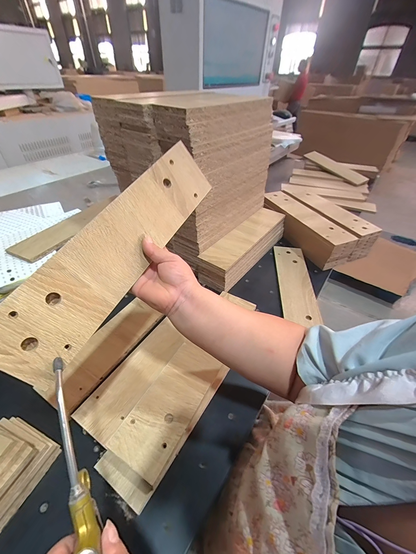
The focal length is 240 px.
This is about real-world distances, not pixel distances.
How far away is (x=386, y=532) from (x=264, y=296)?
0.485 m

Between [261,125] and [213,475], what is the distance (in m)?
0.766

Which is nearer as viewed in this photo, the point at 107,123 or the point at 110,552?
the point at 110,552

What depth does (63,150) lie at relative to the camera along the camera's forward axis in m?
2.055

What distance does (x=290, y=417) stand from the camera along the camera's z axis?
25.2 cm

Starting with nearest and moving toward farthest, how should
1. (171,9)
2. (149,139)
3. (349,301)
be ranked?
(149,139), (171,9), (349,301)

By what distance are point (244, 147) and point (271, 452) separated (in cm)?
62.5

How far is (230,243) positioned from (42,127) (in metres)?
2.135

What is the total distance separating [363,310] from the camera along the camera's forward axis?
1.850 meters

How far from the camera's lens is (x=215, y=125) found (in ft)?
1.604

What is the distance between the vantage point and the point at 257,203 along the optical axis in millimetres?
796

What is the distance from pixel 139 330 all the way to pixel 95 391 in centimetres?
14.0

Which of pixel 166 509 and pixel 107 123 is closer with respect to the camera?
pixel 166 509

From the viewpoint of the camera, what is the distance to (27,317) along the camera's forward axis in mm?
241

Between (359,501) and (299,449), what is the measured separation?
0.174 ft

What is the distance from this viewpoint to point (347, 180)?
1.151 meters

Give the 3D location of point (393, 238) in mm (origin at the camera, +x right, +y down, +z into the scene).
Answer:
(1834, -384, 2330)

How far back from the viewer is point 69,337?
0.873ft

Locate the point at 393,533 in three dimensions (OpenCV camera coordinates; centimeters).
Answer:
(12.8, 17.7, 16.3)

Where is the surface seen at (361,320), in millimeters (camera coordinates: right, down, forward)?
(1169, 334, 1797)

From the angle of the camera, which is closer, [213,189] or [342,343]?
[342,343]

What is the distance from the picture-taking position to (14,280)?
0.512 metres

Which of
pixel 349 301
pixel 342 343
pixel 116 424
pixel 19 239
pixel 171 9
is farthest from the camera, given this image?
pixel 349 301
